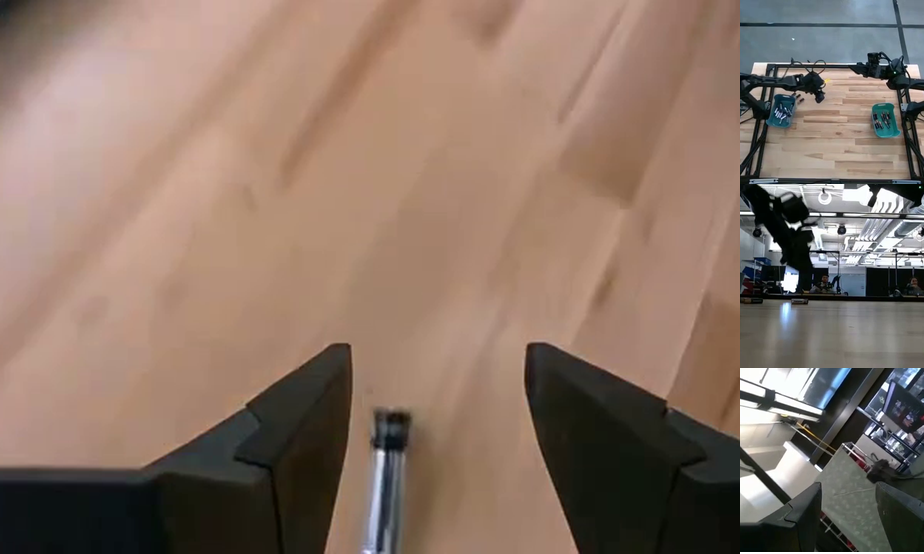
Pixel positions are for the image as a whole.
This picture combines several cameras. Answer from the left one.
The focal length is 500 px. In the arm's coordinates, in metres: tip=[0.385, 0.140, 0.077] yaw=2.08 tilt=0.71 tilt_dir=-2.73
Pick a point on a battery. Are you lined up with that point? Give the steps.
Battery: pixel (386, 477)
Where the gripper would land if it went straight down: (410, 409)
Gap right in the image: about -0.009 m
Gap up in the image: about -0.024 m
Image right, in the arm's axes = (cos(yaw), sin(yaw)) = (cos(2.08), sin(2.08)) = (-0.487, 0.873)
Image up, in the arm's axes = (-sin(yaw), cos(yaw)) = (-0.873, -0.487)
Move = gap right * image right + gap up * image up = -0.009 * (-0.487, 0.873) + (-0.024) * (-0.873, -0.487) = (0.025, 0.004) m
Goal = tip + move = (0.385, 0.140) + (0.025, 0.004) = (0.410, 0.144) m
Length of the move = sqrt(0.025^2 + 0.004^2) = 0.025 m
Lined up (within 0.02 m)? 0.025 >= 0.02, so no
